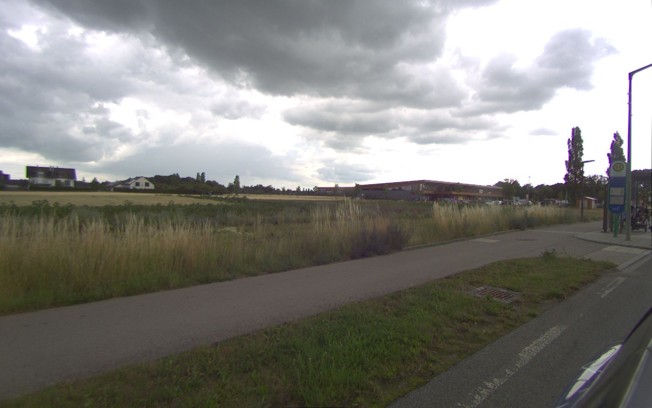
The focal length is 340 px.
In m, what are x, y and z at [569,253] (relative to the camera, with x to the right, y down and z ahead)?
(6.24, 1.29, 8.47)

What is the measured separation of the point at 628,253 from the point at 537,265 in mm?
4016

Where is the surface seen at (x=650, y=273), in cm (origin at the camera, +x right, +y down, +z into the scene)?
(685, 146, 702)

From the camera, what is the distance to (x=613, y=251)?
9736 mm

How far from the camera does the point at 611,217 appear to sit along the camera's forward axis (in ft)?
54.5

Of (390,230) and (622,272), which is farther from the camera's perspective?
(390,230)

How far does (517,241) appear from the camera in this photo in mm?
11656

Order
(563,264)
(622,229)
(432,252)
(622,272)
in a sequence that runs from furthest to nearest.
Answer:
(622,229), (432,252), (563,264), (622,272)

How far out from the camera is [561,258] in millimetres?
8489

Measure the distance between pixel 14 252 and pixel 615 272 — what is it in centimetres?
1123

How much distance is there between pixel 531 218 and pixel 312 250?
46.8 ft

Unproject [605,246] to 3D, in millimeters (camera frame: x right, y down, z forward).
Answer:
(8964, 1399, 10623)

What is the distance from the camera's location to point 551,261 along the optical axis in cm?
807

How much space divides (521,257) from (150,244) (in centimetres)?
870

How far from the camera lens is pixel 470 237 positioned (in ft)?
42.7

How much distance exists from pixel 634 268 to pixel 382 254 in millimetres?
5592

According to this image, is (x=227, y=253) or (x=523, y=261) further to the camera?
(x=523, y=261)

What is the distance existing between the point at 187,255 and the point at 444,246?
309 inches

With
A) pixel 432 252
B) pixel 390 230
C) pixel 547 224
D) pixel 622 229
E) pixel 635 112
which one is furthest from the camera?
pixel 547 224

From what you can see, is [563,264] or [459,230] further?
[459,230]

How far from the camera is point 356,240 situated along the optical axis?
32.3 ft

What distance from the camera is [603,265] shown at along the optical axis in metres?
7.47

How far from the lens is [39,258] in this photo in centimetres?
548
